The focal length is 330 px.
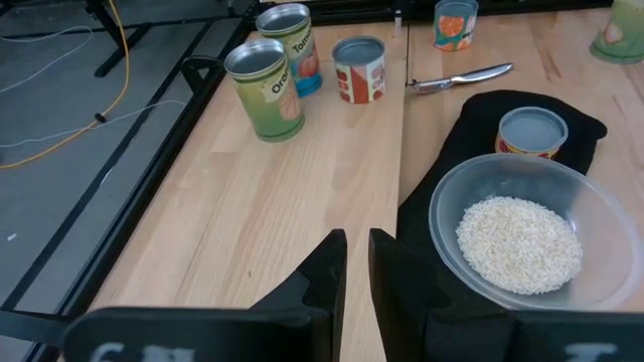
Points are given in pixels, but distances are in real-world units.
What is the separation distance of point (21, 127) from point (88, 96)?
1.599 feet

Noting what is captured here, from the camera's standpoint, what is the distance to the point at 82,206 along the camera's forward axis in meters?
1.725

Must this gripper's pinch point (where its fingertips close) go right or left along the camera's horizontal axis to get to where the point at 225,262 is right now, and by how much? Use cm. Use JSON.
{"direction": "left", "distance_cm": 10.7}

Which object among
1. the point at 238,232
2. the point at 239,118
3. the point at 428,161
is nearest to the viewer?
the point at 238,232

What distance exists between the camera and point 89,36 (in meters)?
3.207

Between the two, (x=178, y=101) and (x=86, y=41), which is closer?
(x=178, y=101)

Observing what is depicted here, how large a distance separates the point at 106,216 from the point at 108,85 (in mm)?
1413

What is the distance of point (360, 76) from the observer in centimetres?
39.3

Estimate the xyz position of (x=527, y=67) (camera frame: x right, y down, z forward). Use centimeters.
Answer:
(30.3, -17.4, 48.2)

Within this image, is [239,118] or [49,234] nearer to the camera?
[239,118]

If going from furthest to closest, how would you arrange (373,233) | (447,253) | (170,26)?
(170,26), (447,253), (373,233)

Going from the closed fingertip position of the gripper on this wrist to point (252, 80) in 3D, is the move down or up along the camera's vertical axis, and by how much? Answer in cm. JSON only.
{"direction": "up", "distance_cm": 12.7}

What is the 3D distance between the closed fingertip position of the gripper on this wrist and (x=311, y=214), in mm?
228

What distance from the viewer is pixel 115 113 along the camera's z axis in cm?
227.4

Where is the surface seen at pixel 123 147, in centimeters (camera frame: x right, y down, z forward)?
(-123.3, -22.8, 197.7)

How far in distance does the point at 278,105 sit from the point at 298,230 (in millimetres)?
145

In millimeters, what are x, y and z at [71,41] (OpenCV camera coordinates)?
(-2506, -1416, 3190)

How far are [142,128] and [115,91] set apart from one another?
649 millimetres

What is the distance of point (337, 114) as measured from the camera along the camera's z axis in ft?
1.387

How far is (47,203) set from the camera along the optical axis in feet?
5.899

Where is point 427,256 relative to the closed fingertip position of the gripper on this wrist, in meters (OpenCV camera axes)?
(0.090, 0.052, 0.208)

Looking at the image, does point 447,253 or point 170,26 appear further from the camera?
point 170,26

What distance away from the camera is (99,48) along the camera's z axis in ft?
9.816

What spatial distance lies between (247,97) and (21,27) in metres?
4.852

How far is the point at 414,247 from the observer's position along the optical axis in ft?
1.073

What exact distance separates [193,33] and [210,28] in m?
0.157

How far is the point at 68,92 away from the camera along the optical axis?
258.2cm
